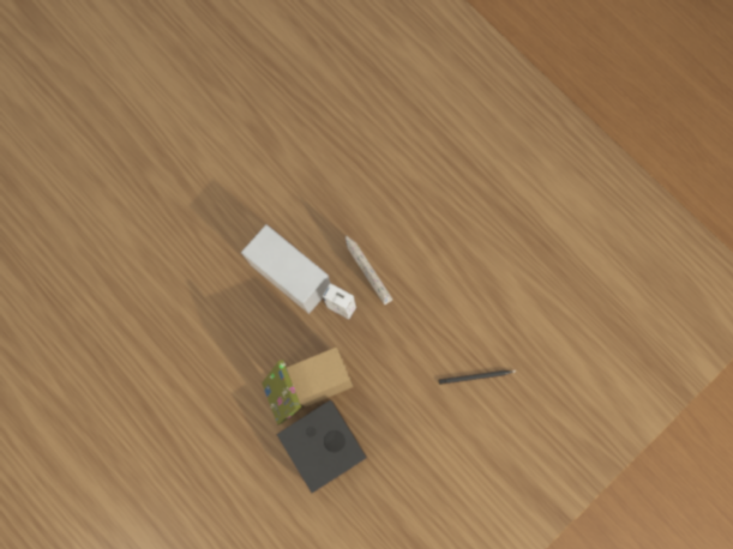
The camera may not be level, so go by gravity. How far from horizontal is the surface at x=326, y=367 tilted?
0°
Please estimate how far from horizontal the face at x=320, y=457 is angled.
1°
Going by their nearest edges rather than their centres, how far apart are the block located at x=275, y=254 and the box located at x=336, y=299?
1.2 centimetres
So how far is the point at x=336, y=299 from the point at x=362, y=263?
6.9 centimetres
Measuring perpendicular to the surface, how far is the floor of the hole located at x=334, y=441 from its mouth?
1.3 centimetres
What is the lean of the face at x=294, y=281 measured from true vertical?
90°
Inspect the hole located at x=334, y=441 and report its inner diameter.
2.8 centimetres
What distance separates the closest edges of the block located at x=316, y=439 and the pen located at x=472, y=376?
13.7 centimetres
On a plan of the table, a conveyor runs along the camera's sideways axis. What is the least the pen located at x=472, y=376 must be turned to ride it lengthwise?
8°
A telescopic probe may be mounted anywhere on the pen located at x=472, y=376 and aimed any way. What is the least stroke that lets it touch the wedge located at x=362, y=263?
13.1 centimetres
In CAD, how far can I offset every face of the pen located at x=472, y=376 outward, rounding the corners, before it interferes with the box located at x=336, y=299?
15.2 centimetres
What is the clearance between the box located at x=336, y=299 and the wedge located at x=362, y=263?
3.7 centimetres
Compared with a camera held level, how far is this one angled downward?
77°
